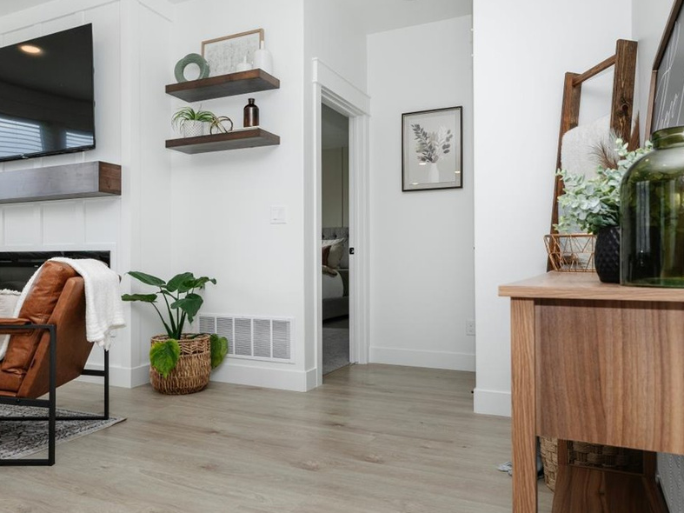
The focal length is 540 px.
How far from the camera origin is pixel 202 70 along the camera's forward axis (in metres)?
3.61

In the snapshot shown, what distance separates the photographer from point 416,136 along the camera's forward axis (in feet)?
13.9

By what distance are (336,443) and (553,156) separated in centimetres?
174

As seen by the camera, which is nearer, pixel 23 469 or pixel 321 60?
pixel 23 469

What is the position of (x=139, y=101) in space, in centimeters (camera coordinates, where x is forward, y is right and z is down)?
(357, -137, -104)

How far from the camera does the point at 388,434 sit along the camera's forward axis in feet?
8.26

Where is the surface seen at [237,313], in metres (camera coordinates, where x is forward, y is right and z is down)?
(3.63, -0.72, 0.39)

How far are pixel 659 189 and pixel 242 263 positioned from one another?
2989 millimetres

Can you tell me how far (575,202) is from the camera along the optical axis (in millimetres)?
1180

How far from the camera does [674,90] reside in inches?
58.3

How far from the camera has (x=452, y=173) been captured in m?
4.12

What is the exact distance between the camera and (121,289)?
3.51 m

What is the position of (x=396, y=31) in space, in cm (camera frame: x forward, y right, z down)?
(435, 43, -178)

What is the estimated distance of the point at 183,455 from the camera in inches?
86.6

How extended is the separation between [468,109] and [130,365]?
3024 millimetres

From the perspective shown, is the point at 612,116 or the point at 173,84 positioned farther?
the point at 173,84

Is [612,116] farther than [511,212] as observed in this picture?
No

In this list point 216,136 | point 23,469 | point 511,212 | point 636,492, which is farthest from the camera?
point 216,136

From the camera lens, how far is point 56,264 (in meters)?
2.14

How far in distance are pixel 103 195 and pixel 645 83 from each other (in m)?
3.07

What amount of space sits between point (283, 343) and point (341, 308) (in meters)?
3.07

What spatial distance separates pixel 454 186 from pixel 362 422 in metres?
2.09

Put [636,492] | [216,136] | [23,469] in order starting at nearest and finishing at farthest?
1. [636,492]
2. [23,469]
3. [216,136]
